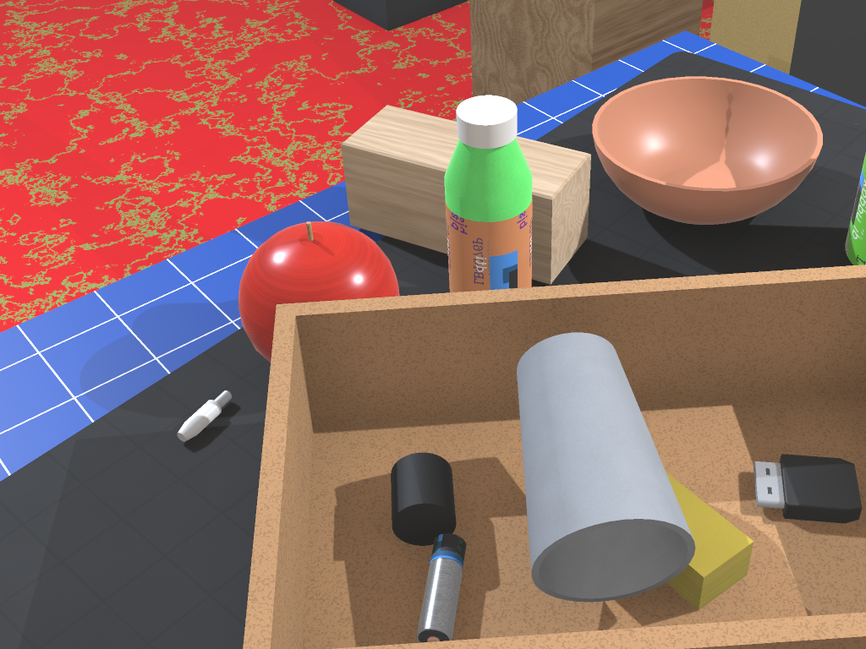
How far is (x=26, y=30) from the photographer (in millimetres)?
2943

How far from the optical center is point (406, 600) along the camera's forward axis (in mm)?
485

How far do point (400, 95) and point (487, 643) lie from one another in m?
2.28

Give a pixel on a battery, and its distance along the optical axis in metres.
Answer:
[441, 589], 0.471 metres

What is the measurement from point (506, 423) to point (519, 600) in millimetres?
106

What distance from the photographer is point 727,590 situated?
0.48 meters

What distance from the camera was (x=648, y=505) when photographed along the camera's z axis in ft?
1.41

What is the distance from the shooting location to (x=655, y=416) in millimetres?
563

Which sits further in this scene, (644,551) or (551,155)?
(551,155)

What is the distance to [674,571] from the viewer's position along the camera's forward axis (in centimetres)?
45.8

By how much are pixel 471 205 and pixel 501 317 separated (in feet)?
0.23

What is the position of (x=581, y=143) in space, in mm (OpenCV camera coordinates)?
(101, -123, 772)

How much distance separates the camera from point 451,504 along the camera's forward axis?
0.50 metres

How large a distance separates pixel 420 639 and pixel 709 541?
12.7cm

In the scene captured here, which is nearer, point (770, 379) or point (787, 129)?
point (770, 379)

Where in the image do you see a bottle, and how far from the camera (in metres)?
[488,199], 0.565 metres

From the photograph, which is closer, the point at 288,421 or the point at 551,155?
the point at 288,421

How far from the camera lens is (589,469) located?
0.44 m

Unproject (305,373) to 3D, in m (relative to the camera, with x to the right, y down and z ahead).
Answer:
(-0.061, 0.024, 0.547)
